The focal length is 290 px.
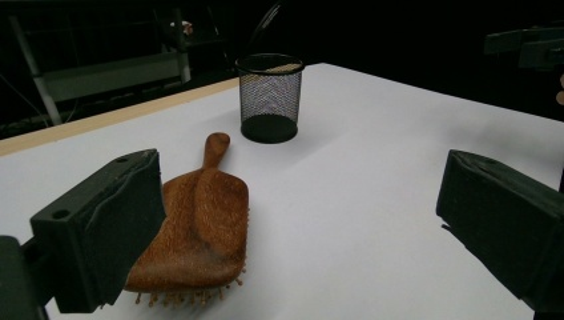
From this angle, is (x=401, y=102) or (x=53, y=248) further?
(x=401, y=102)

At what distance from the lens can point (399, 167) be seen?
0.358 meters

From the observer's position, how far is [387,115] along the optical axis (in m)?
0.487

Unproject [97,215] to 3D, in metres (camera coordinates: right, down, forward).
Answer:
(-0.041, 0.012, 0.063)

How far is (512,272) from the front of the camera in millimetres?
70

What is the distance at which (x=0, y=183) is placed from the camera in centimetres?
30.2

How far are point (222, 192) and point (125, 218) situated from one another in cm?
16.8

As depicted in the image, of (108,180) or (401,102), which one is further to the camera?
(401,102)

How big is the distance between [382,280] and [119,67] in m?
1.711

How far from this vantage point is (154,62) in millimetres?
1620

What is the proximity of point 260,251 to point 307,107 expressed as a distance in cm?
31.5

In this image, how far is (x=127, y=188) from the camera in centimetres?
7.4

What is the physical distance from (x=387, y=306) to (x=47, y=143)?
0.476 m

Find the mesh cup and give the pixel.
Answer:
(270, 98)

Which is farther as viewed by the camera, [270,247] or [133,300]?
[270,247]

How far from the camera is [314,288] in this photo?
217mm

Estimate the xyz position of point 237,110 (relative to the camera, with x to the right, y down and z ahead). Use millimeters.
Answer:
(-74, -83, 481)

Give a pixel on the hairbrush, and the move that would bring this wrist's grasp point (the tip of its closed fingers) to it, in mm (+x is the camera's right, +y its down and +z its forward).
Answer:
(201, 227), offset (-65, 44, 86)

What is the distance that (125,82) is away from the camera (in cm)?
156.2
